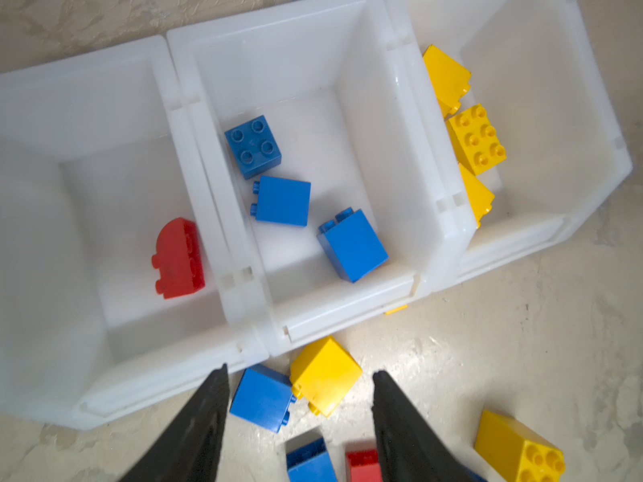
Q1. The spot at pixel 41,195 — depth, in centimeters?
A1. 16.0 centimeters

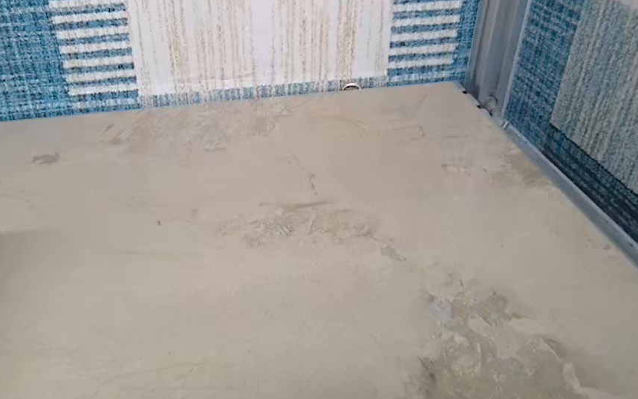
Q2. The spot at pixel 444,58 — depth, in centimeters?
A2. 50.9 centimeters

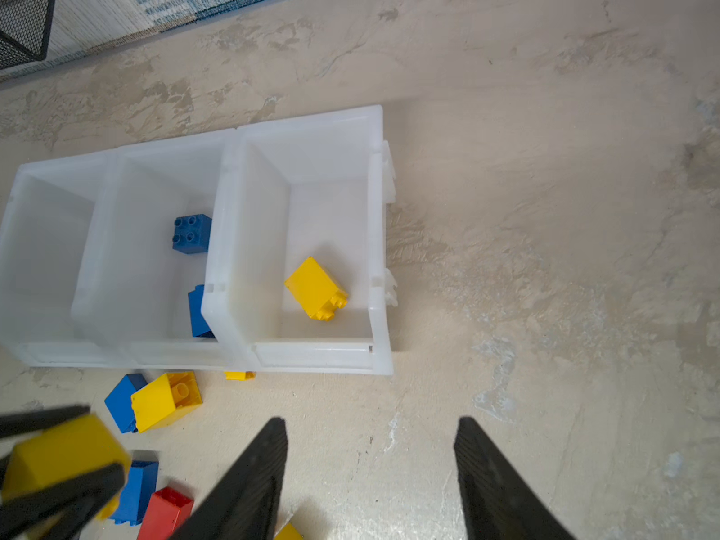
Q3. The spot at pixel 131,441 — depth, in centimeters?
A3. 30.2 centimeters

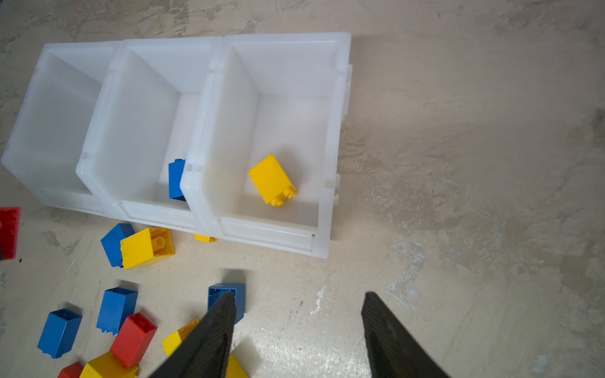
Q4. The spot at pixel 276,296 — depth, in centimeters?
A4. 22.8 centimeters

